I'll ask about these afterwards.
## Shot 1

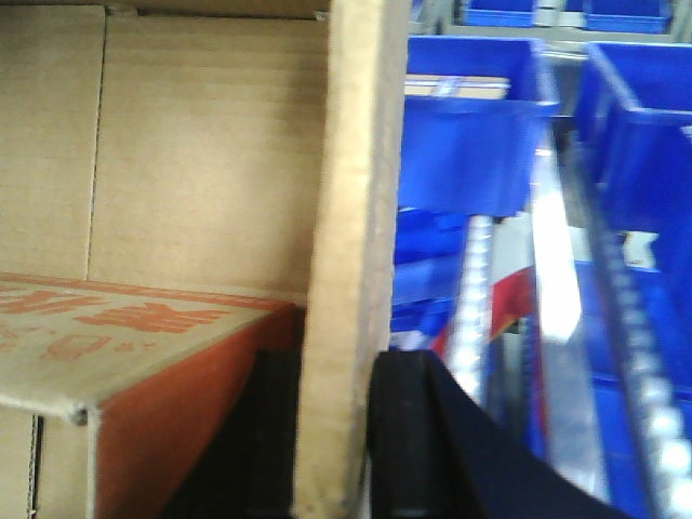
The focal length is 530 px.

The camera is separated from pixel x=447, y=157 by 67.7 cm.
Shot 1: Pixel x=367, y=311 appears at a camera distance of 9.0 cm.
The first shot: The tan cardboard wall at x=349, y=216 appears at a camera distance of 8.3 cm.
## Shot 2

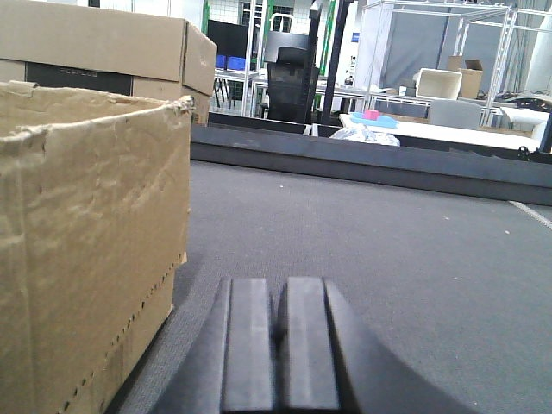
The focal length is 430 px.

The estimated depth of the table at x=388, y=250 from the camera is 60.5 cm.
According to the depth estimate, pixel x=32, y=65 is 96.4 cm from the camera.
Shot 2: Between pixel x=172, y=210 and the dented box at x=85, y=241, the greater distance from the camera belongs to pixel x=172, y=210.
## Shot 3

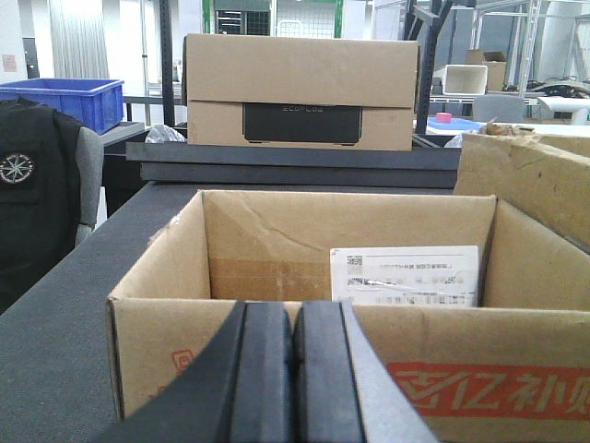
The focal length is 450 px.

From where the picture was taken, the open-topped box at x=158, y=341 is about 17.9 cm away.
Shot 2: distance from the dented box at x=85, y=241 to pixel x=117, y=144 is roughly 5.5 cm
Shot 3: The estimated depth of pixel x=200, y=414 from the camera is 6.5 cm.
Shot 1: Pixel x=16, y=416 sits 25.9 cm from the camera.
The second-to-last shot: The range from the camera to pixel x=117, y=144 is 22.9 cm.
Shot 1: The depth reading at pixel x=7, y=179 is 28.8 cm.
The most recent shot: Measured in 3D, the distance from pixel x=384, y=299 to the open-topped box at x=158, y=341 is 18.3 cm.
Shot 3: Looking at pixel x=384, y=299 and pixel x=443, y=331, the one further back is pixel x=384, y=299.
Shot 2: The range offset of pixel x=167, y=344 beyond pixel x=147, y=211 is 7.3 cm.
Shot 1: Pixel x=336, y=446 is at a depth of 7.8 cm.
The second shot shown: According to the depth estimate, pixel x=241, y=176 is 90.8 cm from the camera.
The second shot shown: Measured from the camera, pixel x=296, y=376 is 7.5 cm away.
